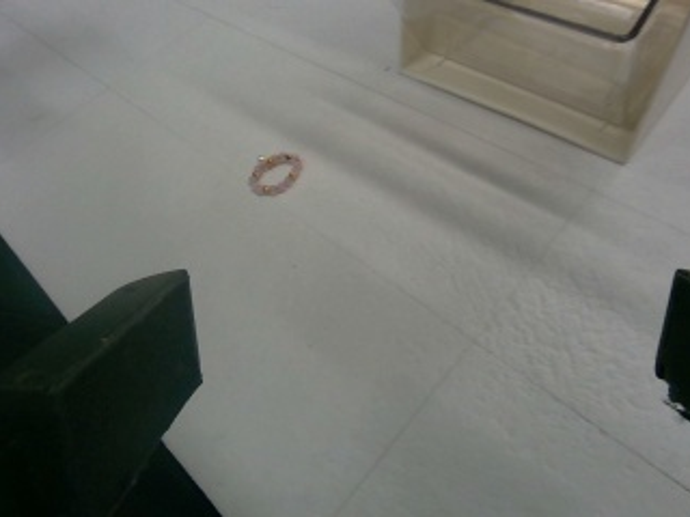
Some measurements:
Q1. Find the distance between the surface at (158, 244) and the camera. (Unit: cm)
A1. 25.0 cm

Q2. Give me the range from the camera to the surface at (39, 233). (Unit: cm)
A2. 27.4 cm

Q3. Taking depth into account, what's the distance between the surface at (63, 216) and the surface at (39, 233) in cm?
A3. 1.5 cm

